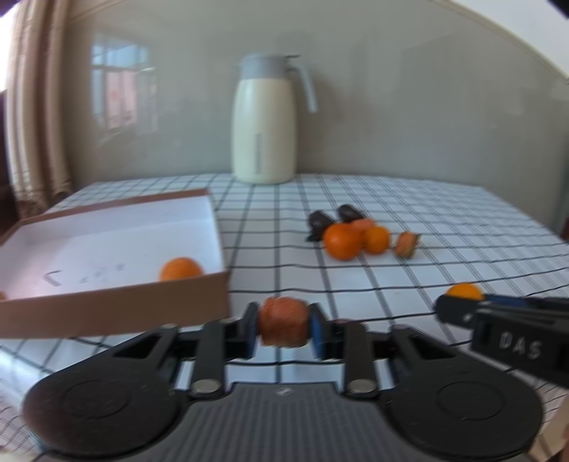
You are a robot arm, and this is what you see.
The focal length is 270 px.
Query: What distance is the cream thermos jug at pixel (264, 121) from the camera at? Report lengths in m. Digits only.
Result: 0.461
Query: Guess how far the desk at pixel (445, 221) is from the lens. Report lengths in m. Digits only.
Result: 0.395
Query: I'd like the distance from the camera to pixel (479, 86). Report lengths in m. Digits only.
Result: 0.505
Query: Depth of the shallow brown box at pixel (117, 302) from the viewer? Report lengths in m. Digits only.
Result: 0.162
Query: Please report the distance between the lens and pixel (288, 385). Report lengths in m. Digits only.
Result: 0.062
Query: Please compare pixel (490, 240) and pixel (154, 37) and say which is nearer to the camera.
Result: pixel (490, 240)
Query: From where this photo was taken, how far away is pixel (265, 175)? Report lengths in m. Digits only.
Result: 0.508
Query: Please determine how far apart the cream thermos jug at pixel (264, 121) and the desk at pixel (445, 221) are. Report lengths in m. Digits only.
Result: 0.371
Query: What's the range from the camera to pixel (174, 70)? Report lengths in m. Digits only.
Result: 0.497
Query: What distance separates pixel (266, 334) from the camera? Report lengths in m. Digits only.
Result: 0.129
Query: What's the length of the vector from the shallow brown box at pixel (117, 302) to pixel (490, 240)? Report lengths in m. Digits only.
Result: 0.487
